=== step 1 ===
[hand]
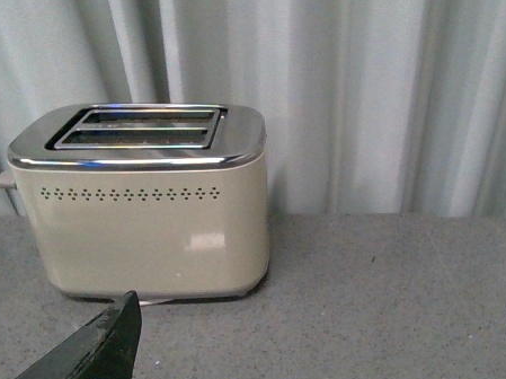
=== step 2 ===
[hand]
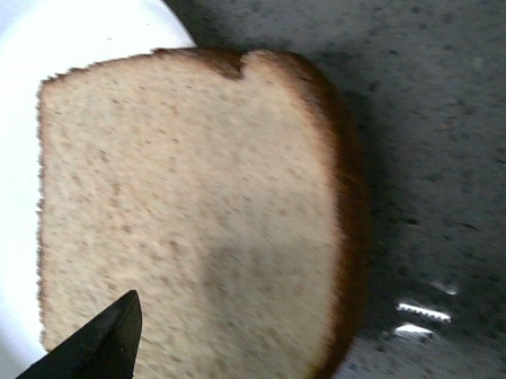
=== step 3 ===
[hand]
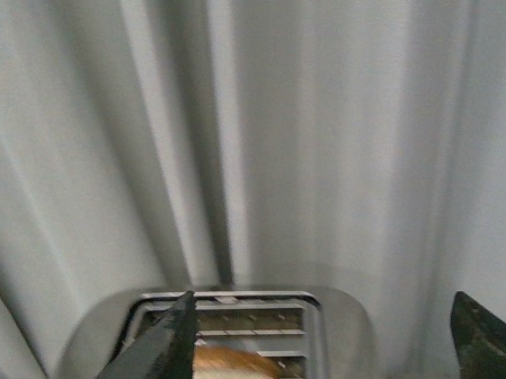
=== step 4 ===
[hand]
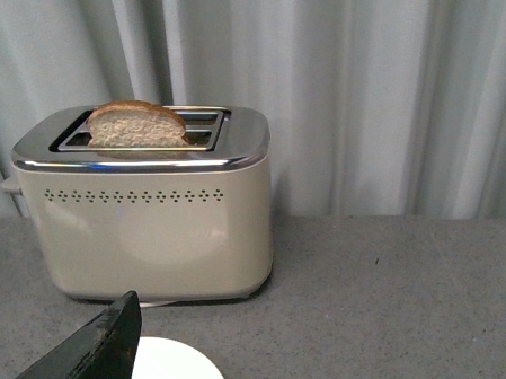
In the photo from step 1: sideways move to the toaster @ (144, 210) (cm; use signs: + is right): -13.8
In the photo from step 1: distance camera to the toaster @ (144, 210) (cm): 43.1
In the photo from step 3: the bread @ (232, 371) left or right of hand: left
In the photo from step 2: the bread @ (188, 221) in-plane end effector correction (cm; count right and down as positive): (-3.4, -0.1)
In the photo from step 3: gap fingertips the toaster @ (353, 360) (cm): 26.3
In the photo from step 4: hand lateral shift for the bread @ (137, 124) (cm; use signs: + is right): -14.3
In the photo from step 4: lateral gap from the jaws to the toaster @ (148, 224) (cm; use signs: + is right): -13.7
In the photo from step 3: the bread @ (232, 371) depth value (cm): 30.4
